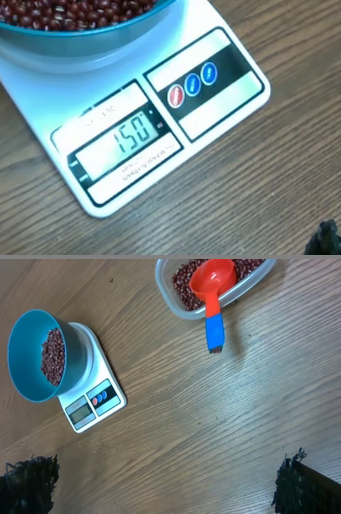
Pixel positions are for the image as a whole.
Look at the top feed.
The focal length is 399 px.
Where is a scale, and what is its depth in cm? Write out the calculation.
Pixel: (133, 133)
Endpoints: (29, 121), (209, 3)
Size in the image = sqrt((209 - 29)^2 + (121 - 3)^2) = 215 px
Physical size: about 15.0 cm
Distance from the camera = focal length * physical size / size in the image = 399 * 15.0 / 215 = 27.8 cm
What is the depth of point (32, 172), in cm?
26.2
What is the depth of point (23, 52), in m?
0.223
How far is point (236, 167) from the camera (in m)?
0.271
